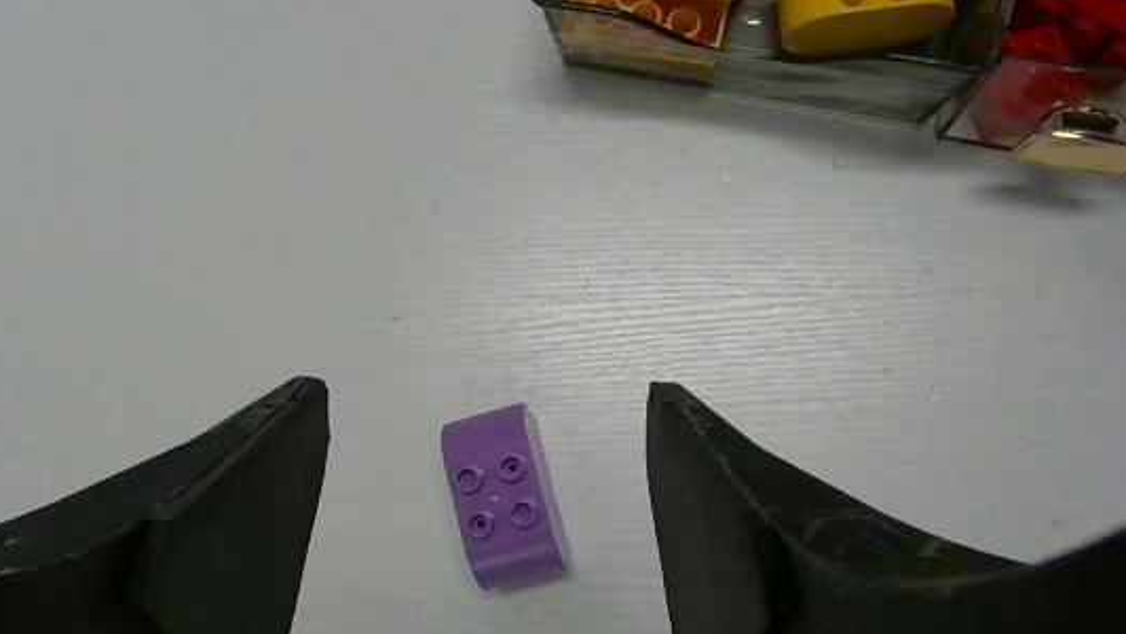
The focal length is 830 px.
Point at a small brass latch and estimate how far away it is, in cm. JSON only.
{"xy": [1080, 140], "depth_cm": 28.0}
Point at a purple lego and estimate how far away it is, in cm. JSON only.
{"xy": [493, 453], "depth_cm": 29.2}
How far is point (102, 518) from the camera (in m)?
0.083
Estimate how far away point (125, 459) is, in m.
0.356
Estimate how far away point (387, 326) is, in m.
0.350
